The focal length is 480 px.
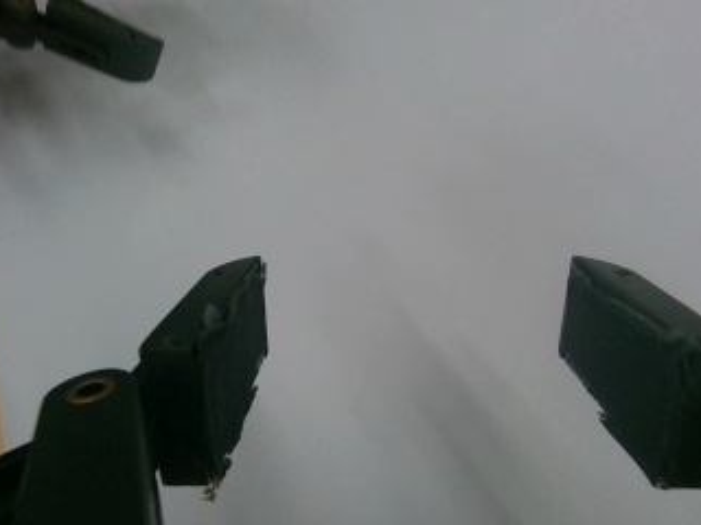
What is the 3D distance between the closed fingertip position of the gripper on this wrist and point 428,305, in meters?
0.06

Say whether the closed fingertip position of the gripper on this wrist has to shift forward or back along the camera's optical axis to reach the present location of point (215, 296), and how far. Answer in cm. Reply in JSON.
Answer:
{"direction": "back", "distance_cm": 2.8}

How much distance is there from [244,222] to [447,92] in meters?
0.11

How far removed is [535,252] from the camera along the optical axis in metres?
0.18

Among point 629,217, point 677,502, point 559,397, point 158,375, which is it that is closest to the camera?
point 158,375

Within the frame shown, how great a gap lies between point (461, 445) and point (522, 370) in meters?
0.03

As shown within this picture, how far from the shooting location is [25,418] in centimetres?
17.0

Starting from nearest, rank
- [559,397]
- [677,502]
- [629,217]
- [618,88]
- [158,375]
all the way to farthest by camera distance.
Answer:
[158,375]
[677,502]
[559,397]
[629,217]
[618,88]

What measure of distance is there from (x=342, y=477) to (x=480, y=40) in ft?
0.70

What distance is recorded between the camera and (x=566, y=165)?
7.61 inches

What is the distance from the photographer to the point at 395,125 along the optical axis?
216 mm

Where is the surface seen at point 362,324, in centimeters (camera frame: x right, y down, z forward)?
(0.5, 2.2, 17.1)

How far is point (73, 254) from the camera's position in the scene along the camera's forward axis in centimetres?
20.3

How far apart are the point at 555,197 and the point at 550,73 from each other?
7.3 centimetres

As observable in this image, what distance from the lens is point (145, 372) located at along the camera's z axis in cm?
6.9

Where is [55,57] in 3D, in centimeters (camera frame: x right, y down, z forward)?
(-16.4, -11.4, 27.2)

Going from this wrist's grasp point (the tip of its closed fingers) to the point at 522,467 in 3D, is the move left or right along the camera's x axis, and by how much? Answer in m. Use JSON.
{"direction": "right", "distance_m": 0.038}

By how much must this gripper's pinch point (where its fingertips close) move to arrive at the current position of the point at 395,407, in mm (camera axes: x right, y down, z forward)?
(0, 41, 44)

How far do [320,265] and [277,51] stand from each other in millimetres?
134

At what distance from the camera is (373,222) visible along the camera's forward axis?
0.629ft

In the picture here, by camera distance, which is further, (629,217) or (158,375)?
(629,217)

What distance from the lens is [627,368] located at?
7.6cm

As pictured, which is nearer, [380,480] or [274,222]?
[380,480]

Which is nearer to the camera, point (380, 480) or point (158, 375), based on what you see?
point (158, 375)

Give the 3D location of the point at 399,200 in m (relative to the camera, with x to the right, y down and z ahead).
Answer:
(0.021, -0.026, 0.196)

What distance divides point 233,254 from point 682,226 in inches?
6.83

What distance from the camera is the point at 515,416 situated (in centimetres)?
14.9
